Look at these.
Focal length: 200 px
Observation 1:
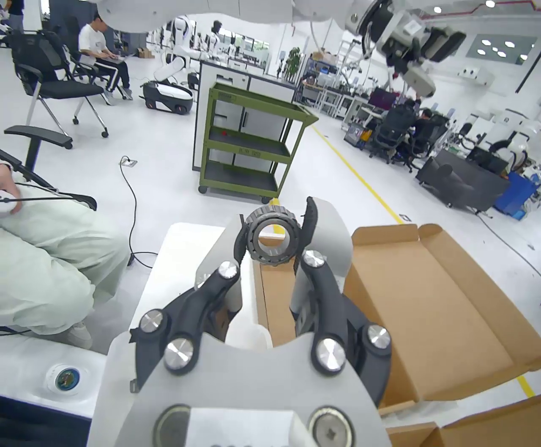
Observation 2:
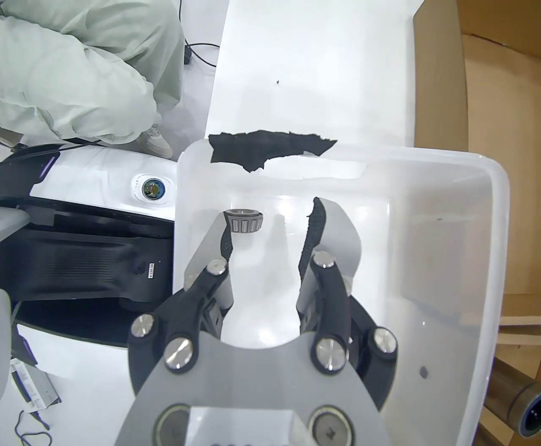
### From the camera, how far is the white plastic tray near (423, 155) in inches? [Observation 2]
Approximately 4.4 inches.

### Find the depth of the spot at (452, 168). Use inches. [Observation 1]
Approximately 98.7 inches.

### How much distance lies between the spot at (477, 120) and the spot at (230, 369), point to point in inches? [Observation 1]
Approximately 172.8 inches.

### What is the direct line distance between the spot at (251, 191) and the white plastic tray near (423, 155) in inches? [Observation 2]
Approximately 5.5 inches.

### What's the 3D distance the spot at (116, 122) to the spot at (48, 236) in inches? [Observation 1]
Approximately 89.1 inches.

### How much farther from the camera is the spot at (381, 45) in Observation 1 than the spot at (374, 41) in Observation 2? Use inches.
2.3 inches.

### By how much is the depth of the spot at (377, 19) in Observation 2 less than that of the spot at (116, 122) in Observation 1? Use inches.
78.9 inches.

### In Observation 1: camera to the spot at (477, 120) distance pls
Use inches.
Approximately 106.2 inches.

